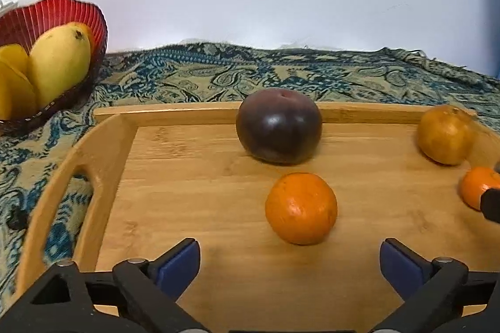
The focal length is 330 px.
At which pixel can you see a wooden tray, and how far away, in cm?
[214, 308], 16.1 cm
At which pixel can you see a mango, and how far away, in cm?
[59, 60], 27.0 cm
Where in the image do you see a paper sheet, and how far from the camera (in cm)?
I can't spot any paper sheet.
Where in the image do you see a brownish-yellow round fruit, and how far from the camera (in cm)?
[446, 135], 24.4 cm
Point to the red bowl.
[87, 17]
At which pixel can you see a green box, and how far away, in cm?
I don't see a green box.
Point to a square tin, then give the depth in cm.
I can't see the square tin here.
